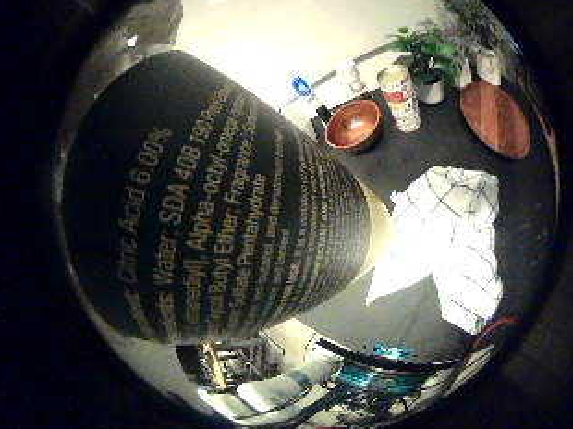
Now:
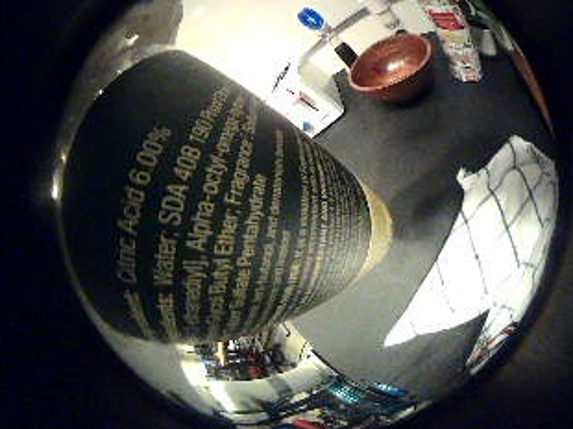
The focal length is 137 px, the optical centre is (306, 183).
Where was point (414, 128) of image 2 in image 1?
[368, 168]
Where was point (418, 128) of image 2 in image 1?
[370, 168]
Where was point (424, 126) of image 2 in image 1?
[373, 166]
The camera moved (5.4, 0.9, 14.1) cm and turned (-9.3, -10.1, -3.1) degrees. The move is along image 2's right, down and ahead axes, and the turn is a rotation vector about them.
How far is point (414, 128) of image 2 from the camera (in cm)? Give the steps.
Same point in image 1: (368, 168)
Lens distortion: too large to triangulate
Depth ~ 20.6 cm
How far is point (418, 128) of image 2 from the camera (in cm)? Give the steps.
Same point in image 1: (370, 168)
Lens distortion: too large to triangulate
Depth ~ 20.0 cm
